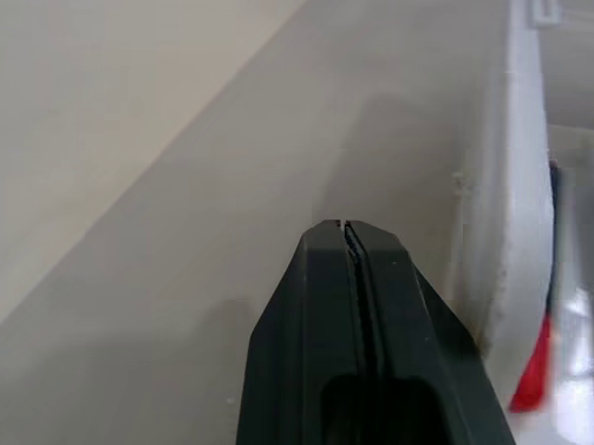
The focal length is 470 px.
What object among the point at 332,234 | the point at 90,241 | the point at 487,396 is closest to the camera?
the point at 487,396

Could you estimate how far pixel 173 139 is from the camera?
10.84 inches

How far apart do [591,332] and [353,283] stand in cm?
13.3

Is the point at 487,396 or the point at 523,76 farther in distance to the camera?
the point at 523,76

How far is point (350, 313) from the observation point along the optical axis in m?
0.065

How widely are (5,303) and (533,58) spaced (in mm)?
214

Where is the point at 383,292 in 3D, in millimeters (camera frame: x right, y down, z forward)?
(13, 10, 68)

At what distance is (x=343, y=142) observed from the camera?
254mm

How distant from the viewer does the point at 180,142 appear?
0.272m

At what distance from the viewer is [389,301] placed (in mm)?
67

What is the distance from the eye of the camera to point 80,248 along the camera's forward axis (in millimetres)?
219

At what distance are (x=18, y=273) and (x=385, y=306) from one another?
20.0 cm

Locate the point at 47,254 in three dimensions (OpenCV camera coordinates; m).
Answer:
(-0.115, 0.015, 0.218)

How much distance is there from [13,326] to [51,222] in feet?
0.199

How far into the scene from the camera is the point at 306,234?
8.2 cm

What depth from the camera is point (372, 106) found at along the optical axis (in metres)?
0.278

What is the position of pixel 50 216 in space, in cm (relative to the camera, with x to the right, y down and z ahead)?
(-12.4, -0.3, 23.7)

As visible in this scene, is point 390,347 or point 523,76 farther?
point 523,76

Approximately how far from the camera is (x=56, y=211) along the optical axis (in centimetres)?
23.9

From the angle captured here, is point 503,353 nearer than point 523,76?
Yes

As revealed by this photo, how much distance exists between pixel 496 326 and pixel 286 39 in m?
0.335

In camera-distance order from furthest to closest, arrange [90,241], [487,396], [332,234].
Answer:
1. [90,241]
2. [332,234]
3. [487,396]
